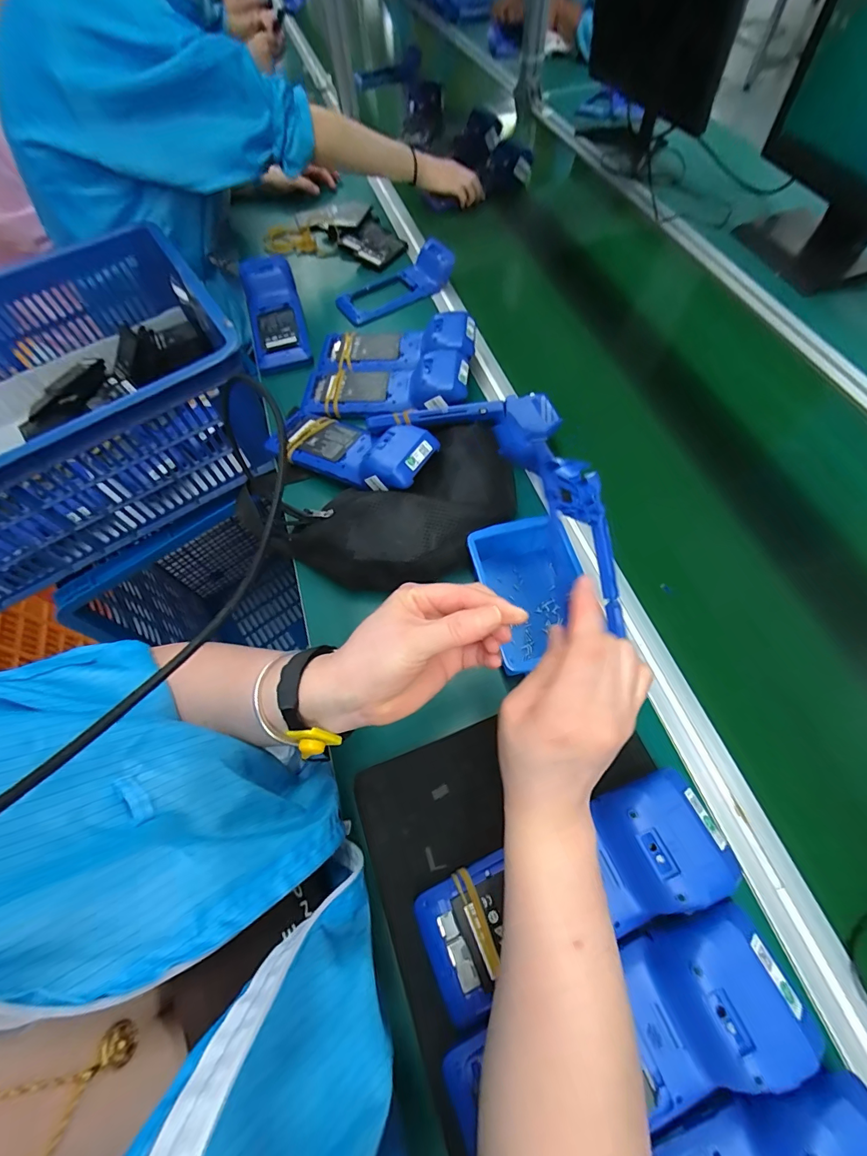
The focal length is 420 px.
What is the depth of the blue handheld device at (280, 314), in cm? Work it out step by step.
Opposite edges: (263, 255), (286, 370)
True size ≈ 18.4 cm
Size in pixels = √((286 − 263)² + (370 − 255)²) = 117 px
Depth = focal length × true size ÷ size in pixels = 420 × 18.4 ÷ 117 = 66.1 cm
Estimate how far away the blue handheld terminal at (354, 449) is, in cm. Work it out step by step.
Opposite edges: (288, 436), (436, 451)
True size ≈ 18.3 cm
Size in pixels = √((436 − 288)² + (451 − 436)²) = 149 px
Depth = focal length × true size ÷ size in pixels = 420 × 18.3 ÷ 149 = 51.6 cm
